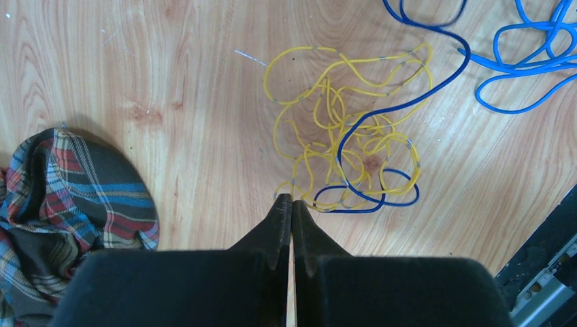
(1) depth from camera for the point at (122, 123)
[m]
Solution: About 0.227 m
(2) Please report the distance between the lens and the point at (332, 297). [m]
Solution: About 0.031 m
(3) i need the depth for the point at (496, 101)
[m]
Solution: About 0.165 m
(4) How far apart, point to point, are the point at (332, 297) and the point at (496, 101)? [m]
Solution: About 0.181 m
